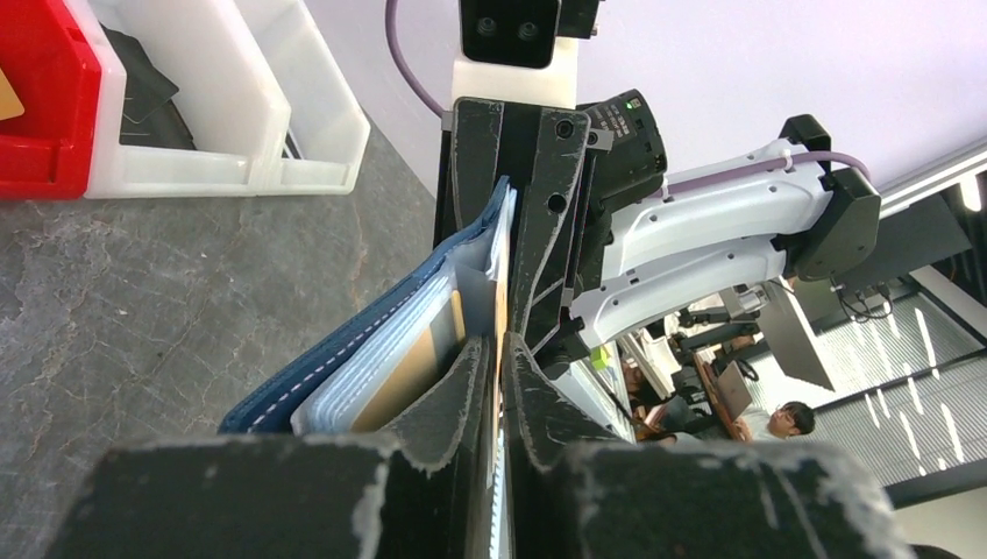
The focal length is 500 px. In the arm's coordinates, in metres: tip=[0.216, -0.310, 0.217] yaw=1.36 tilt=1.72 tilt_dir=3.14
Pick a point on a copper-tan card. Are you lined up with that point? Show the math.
Copper-tan card: pixel (433, 352)
Going straight down, the gripper lands at: (120, 553)
Offset right in the picture ~ -0.019 m (measured parallel to the ground, though from here the point appears right of the landing spot)
Offset up in the picture ~ -0.016 m (measured parallel to the ground, though from here the point appears above the landing spot)
Picture right, in the arm's axes = (cos(yaw), sin(yaw)) = (cos(1.36), sin(1.36)) = (0.209, 0.978)
Picture up, in the arm's axes = (-sin(yaw), cos(yaw)) = (-0.978, 0.209)
Move = offset right * picture right + offset up * picture up = -0.019 * (0.209, 0.978) + (-0.016) * (-0.978, 0.209) = (0.012, -0.022) m
Goal = tip + move = (0.216, -0.310) + (0.012, -0.022) = (0.228, -0.332) m
Length of the move = sqrt(0.012**2 + (-0.022)**2) = 0.025 m
Lined up (within 0.02 m)? 0.025 >= 0.02, so no
